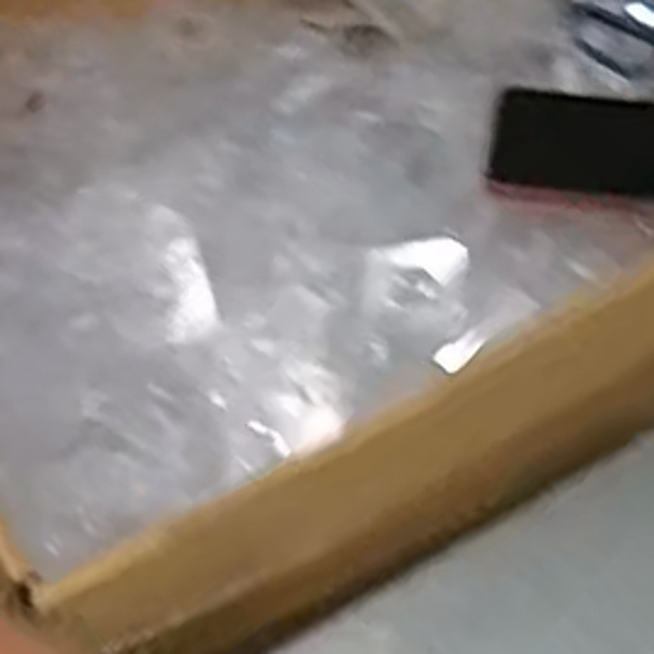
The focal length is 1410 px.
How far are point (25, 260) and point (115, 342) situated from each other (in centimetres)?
6.3

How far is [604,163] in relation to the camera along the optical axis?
2.550 ft

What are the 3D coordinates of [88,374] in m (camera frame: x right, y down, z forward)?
(-0.121, 0.023, 0.720)

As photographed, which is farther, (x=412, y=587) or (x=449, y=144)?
(x=449, y=144)

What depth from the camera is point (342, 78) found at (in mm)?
841

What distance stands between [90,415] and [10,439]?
41mm

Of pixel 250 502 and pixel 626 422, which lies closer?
pixel 250 502

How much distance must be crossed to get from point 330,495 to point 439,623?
2.97 inches

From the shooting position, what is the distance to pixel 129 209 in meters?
0.775

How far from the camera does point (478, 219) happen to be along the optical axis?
2.511 ft

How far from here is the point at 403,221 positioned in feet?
2.656

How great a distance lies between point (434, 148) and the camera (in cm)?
81.4

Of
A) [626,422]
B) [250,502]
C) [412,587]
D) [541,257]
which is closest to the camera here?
[250,502]

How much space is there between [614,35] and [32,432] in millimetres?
392

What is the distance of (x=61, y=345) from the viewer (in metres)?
0.720

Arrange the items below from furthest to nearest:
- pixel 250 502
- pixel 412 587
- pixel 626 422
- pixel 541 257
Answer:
1. pixel 541 257
2. pixel 626 422
3. pixel 412 587
4. pixel 250 502

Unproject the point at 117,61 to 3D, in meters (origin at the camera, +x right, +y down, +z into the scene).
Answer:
(-0.126, -0.160, 0.837)

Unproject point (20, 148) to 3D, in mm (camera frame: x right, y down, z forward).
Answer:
(-164, -95, 748)

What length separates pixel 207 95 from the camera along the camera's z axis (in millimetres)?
824

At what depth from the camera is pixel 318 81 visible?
33.00 inches

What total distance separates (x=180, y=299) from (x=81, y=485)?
0.105 metres

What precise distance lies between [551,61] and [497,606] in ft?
1.130

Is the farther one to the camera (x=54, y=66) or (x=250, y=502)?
(x=54, y=66)
